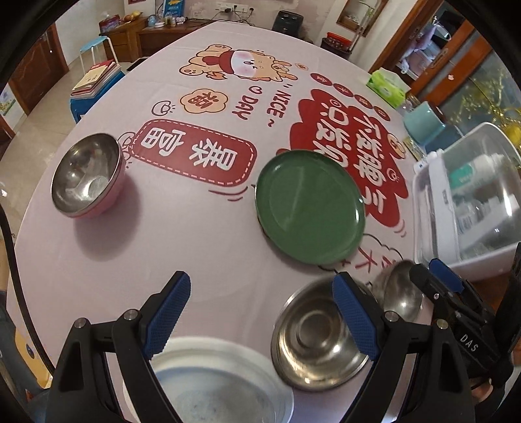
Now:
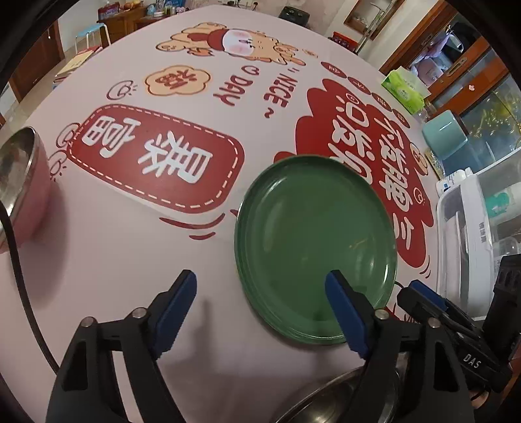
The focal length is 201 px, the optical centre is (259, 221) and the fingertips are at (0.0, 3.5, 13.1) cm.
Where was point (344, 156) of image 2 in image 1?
[325, 149]
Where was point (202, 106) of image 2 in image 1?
[225, 121]
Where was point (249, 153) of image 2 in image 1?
[260, 150]
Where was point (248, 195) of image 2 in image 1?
[261, 174]
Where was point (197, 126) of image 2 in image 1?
[225, 135]
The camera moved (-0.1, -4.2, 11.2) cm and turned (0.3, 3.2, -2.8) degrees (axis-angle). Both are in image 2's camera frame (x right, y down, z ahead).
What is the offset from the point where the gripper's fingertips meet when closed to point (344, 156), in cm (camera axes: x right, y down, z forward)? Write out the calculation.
Match in image 1: (325, 149)
Lens distortion: noticeable, but triangulation still works here
Without the rotation = (325, 149) rotated by (-0.3, -3.2, 2.8) degrees = (316, 154)
Parallax in x = 316 - 344 = -28 px
Pixels from centre = 316 - 259 = 57 px
Depth = (focal length * move right - pixels from centre * move ahead) / parallax = (201 * (-0.1) - 57 * 11.2) / (-28) = (-20.1 - 638.4) / (-28) = -658.5 / (-28) = 23.5 cm
Right of the camera ≈ 11.0 cm
Down from the camera ≈ -8.4 cm
From the fingertips = (right, down, depth) - fingertips = (11.0, -8.4, 23.5) - (0.0, 3.5, 13.1) = (11.0, -11.9, 10.4) cm
If I closed now, would that point be between the fingertips? no
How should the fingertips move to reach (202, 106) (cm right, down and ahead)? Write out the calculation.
Match in image 1: (225, 121)
Lens distortion: too large to triangulate
Estimated depth ≈ 19.5 cm
Right of the camera ≈ -6.5 cm
Down from the camera ≈ -13.1 cm
From the fingertips = (right, down, depth) - fingertips = (-6.5, -13.1, 19.5) - (0.0, 3.5, 13.1) = (-6.5, -16.6, 6.4) cm
If I closed now, would that point be between the fingertips? no
